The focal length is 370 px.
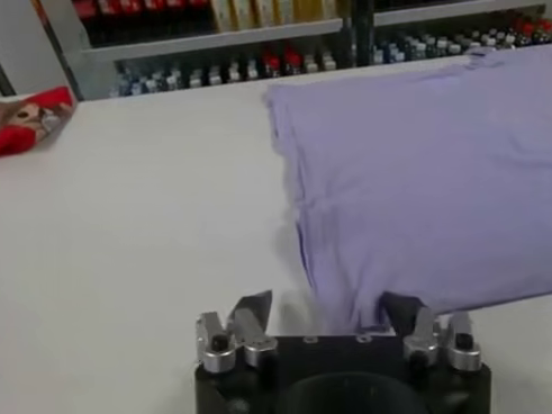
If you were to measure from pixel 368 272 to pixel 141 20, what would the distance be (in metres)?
1.31

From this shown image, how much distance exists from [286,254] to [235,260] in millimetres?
40

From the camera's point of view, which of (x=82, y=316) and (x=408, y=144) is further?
(x=408, y=144)

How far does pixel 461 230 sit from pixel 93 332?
0.28 meters

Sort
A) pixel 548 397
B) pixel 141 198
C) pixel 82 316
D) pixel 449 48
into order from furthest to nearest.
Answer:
pixel 449 48, pixel 141 198, pixel 82 316, pixel 548 397

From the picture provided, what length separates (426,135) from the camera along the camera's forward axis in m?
0.40

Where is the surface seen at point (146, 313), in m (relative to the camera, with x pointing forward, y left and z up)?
(0.267, 0.090, -0.075)

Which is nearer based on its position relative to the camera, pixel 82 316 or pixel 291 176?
pixel 82 316

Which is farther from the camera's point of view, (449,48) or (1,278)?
(449,48)

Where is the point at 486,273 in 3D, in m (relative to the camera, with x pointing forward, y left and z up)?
(0.246, -0.147, -0.047)

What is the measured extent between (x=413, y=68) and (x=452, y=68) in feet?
0.20

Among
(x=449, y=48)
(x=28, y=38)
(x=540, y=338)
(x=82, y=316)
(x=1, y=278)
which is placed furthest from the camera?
(x=28, y=38)

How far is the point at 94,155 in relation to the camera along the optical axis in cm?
47.0

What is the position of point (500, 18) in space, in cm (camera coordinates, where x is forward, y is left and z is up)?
(148.5, -94.7, 79.3)

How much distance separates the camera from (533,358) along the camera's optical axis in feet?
0.65

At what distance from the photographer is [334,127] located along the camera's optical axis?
44.1 centimetres

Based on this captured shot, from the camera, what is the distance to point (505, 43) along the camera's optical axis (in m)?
1.35

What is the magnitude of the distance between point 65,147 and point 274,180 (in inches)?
11.73

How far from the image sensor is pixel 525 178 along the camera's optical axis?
0.32m

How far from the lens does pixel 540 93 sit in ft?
1.46

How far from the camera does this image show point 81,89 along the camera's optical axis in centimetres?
129.1

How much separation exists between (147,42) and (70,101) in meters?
0.77

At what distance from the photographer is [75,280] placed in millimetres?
303
